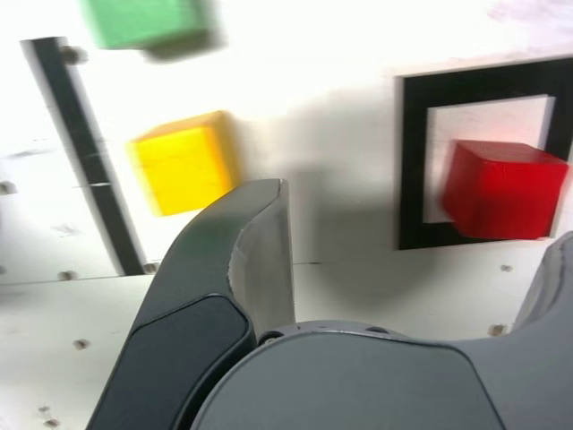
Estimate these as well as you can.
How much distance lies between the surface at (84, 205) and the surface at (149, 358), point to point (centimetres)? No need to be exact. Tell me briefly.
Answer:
About 19 centimetres apart.
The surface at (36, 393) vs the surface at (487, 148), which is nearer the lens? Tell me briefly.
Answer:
Closer: the surface at (487, 148)
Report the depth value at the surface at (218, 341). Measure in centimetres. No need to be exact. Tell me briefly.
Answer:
Around 7 centimetres.
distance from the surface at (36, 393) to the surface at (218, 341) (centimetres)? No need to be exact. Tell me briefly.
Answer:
Around 34 centimetres, point to point.
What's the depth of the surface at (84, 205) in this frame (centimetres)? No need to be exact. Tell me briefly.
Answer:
22 centimetres or so.
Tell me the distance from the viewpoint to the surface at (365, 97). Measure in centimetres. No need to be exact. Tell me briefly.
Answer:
Somewhere near 19 centimetres.
